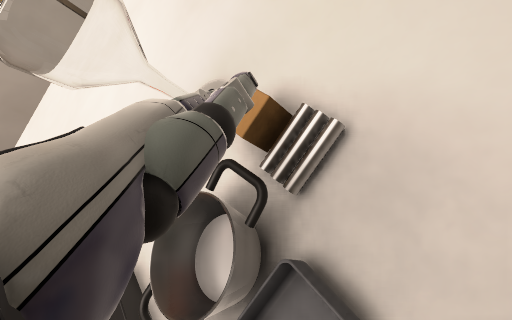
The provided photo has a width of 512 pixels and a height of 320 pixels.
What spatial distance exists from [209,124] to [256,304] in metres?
0.20

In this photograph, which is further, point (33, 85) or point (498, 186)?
point (33, 85)

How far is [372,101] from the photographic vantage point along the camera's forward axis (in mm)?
263

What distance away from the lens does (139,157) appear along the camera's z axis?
8.1 cm

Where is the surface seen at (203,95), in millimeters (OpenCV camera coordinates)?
(-31, -39, 168)

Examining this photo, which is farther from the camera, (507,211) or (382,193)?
(382,193)

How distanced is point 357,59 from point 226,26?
256 millimetres

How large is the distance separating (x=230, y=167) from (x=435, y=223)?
17.8 cm

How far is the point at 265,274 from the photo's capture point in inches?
10.76

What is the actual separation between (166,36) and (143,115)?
0.57m

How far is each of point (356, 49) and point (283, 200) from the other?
173mm

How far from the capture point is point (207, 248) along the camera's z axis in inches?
12.72

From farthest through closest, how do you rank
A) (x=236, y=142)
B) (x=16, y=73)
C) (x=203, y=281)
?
(x=16, y=73) > (x=236, y=142) > (x=203, y=281)

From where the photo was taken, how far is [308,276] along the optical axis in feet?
0.73

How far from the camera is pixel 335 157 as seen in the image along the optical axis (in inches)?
10.53

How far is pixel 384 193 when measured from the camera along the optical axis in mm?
231

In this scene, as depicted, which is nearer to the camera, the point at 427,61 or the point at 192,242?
the point at 427,61

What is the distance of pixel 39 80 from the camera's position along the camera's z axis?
190.7cm

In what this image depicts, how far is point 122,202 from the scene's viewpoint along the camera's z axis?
6.6 centimetres

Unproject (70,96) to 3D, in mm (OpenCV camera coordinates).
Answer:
(-583, -200, 886)

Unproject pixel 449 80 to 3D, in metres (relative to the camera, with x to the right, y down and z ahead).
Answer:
(0.156, -0.064, 0.228)

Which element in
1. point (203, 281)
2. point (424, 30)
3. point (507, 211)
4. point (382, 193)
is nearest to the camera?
point (507, 211)
